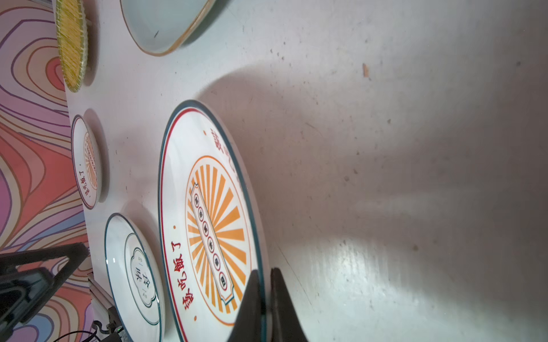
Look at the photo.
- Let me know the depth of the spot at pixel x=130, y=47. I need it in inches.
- 10.1 in or so.
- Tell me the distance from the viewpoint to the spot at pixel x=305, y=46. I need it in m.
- The spot at pixel x=305, y=46 sits about 0.116 m away.
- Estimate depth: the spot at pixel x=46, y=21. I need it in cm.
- Its depth is about 51.4 cm.
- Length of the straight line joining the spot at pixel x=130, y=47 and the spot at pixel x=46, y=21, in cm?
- That's roughly 53.0 cm.
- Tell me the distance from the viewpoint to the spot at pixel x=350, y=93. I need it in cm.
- Approximately 10.5 cm.
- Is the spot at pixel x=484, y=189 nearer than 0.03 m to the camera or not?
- No
